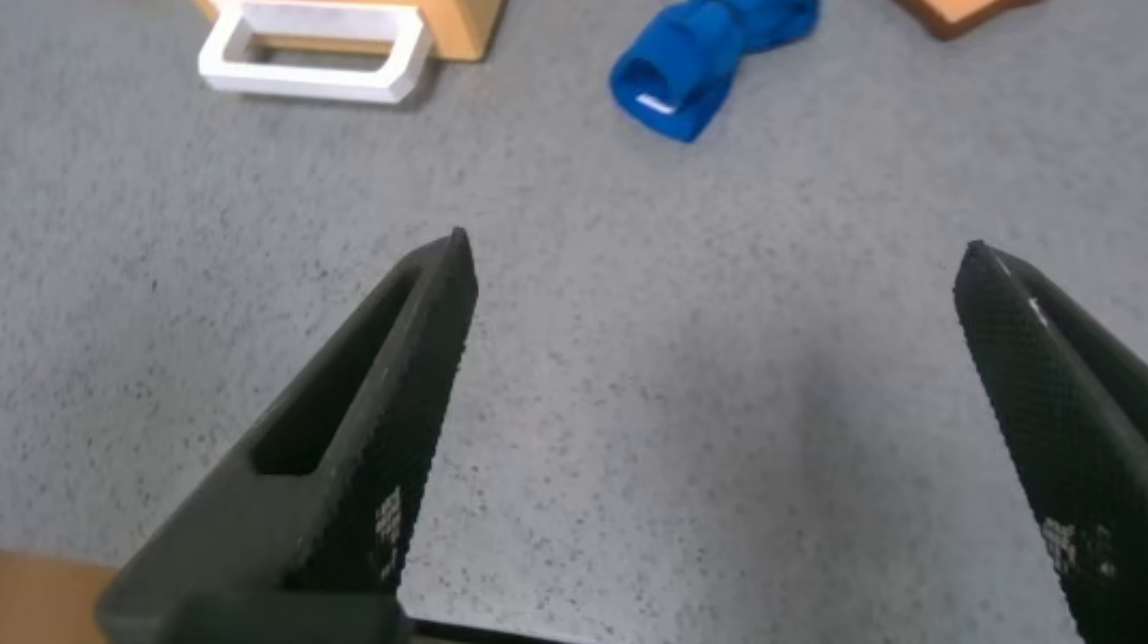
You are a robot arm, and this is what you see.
- Guess the length of the handle. Reply in plain English.
- close to 151 mm
- Work out how far the handle is from the camera's viewpoint. Reply in plain English.
- It's about 471 mm away.
- How far are the blue cloth near 749,9 and the handle near 249,16 from each other? Reply in plain English.
- 339 mm
